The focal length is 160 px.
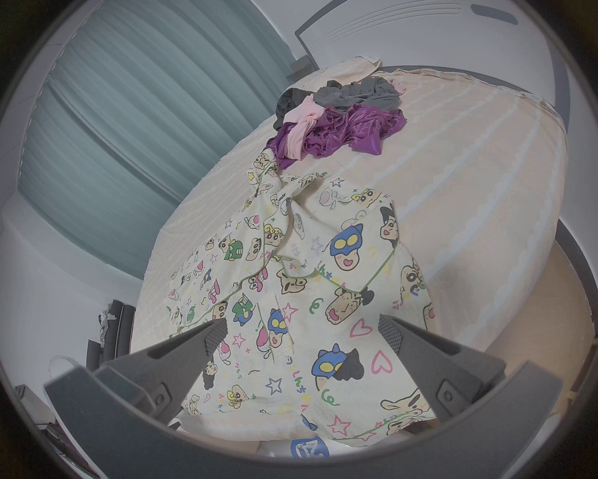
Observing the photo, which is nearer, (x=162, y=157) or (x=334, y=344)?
(x=334, y=344)

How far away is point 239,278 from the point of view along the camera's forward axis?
0.284 meters

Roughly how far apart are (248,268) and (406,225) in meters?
0.259

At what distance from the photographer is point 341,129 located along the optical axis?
30.7 centimetres

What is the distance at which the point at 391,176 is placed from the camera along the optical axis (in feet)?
0.743

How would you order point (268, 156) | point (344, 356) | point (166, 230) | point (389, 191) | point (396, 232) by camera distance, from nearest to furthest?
point (344, 356) < point (396, 232) < point (389, 191) < point (268, 156) < point (166, 230)

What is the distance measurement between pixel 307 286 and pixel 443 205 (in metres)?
0.207

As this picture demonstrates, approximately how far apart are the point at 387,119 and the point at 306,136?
193 millimetres

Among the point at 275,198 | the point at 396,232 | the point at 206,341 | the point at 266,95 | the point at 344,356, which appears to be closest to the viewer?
the point at 206,341

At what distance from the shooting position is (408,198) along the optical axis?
19.3 cm

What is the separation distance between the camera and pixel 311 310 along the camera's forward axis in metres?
0.184

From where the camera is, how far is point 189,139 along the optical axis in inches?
43.20

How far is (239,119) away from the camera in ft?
3.827

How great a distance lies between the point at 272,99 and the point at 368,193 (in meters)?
1.596

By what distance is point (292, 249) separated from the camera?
249 millimetres

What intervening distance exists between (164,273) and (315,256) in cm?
73.6

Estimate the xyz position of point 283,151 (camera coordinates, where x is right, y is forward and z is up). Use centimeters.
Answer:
(-3.8, 38.8, 22.9)

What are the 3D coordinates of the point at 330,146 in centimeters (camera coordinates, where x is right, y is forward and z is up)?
(7.4, 33.7, 21.4)

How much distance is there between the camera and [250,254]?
0.301 metres

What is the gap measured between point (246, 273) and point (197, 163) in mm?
1494

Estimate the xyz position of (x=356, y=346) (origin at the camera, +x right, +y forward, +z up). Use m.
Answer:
(0.057, 0.137, -0.106)

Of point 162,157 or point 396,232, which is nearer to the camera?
point 396,232

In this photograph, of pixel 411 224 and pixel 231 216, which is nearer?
pixel 411 224
